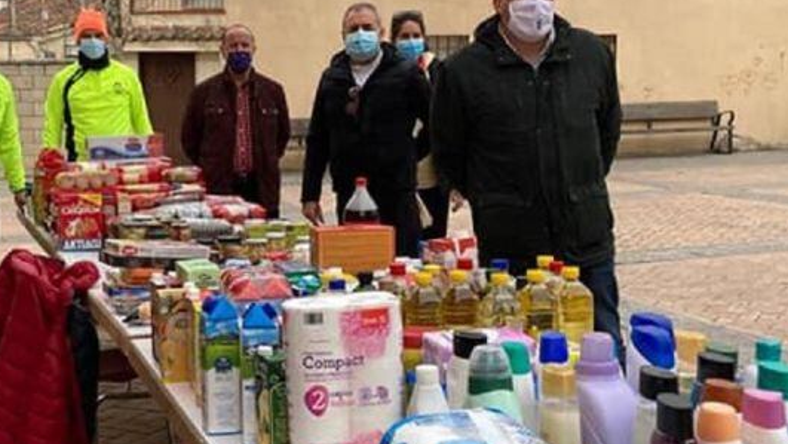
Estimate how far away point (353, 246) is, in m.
4.324
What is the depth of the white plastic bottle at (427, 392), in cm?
265.8
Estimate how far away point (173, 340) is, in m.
3.904
